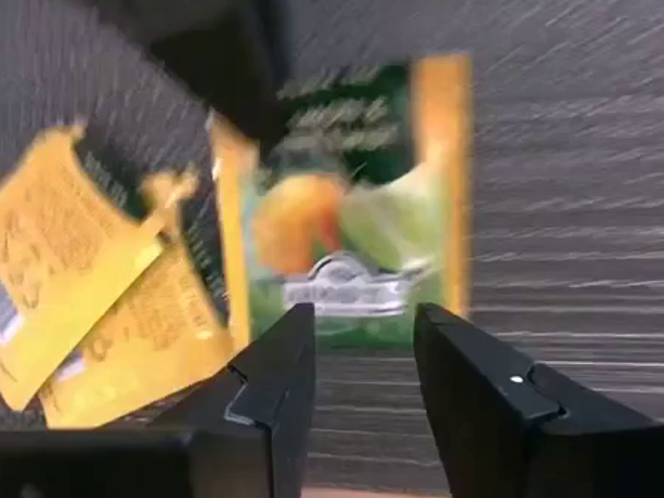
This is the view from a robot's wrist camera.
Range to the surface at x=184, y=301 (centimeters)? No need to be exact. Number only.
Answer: 14
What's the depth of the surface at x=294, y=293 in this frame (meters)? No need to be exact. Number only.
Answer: 0.13
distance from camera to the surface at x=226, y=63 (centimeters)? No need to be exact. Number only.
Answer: 11
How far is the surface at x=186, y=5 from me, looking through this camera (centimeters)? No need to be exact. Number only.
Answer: 10
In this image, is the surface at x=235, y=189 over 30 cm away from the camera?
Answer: no
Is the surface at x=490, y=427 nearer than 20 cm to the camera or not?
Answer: yes
